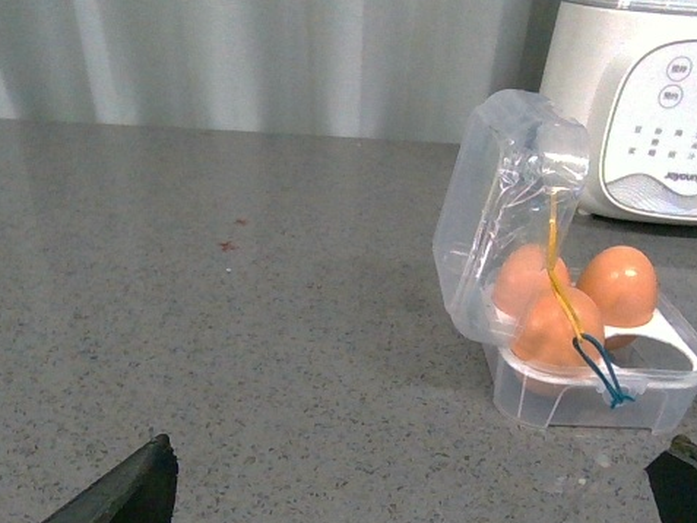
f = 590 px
To get my fingers lined up with the box seen at (x=596, y=392), which way and how far do I move sideways, in cm? Positive means right.
Answer: +9.5
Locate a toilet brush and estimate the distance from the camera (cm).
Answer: Toilet brush not visible.
